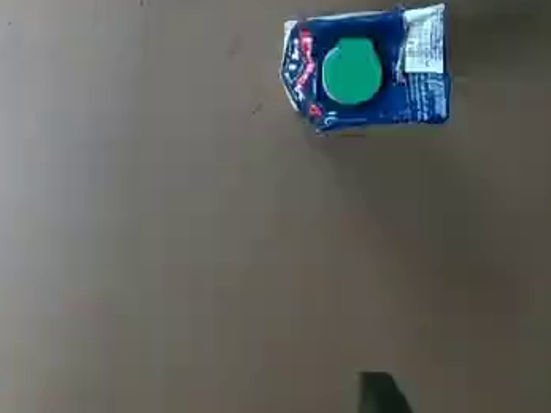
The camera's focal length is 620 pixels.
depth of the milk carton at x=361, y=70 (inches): 13.2
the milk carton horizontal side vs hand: right
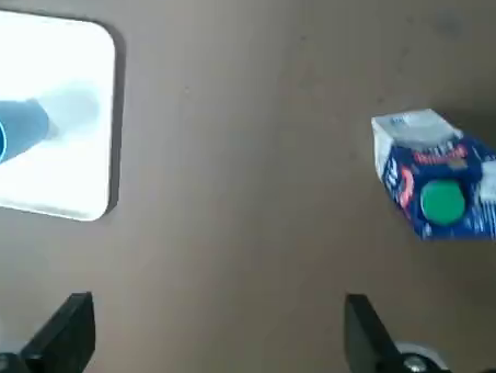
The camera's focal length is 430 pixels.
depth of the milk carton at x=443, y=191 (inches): 13.2
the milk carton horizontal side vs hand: right
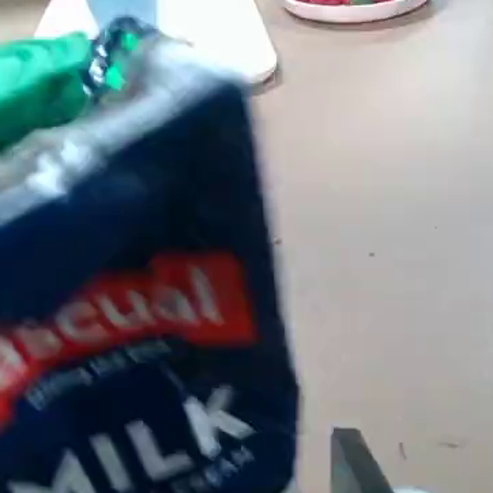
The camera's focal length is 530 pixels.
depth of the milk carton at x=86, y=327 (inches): 3.0
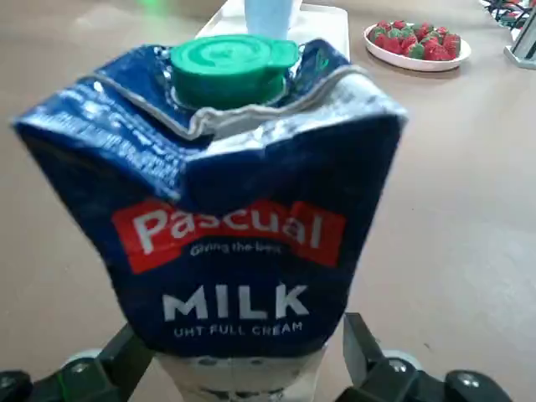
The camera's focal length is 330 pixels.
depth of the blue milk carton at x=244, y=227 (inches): 3.1
